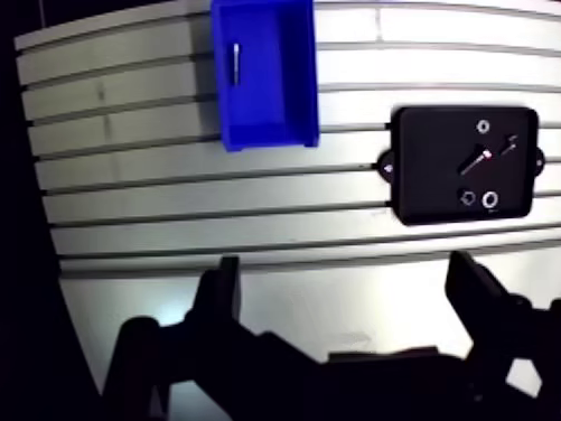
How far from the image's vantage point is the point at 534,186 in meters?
0.53

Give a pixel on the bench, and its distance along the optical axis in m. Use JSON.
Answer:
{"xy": [190, 190], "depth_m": 0.536}

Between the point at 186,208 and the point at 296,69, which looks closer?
the point at 296,69

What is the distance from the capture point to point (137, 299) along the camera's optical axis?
0.58 m

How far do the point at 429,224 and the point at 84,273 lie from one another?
484mm

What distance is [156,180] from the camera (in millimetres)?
539

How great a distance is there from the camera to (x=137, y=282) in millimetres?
569

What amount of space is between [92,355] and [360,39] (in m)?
0.60

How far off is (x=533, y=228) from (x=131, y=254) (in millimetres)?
582

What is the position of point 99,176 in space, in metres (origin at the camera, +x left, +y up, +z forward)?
(0.238, 0.045, 0.529)

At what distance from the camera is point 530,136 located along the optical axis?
49.9 cm

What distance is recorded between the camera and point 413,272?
0.56 m

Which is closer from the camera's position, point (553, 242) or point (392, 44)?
point (392, 44)

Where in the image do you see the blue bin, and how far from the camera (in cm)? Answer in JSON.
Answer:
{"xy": [269, 132], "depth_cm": 48.9}

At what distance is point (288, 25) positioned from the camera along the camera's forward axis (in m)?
0.46

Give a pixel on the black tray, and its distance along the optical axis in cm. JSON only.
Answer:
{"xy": [421, 143], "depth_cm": 51.0}

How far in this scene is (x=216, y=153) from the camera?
1.708 ft

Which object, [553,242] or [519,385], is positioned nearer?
[553,242]

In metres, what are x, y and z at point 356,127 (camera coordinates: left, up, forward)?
(-0.093, 0.102, 0.515)

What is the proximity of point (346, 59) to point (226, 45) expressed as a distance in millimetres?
141
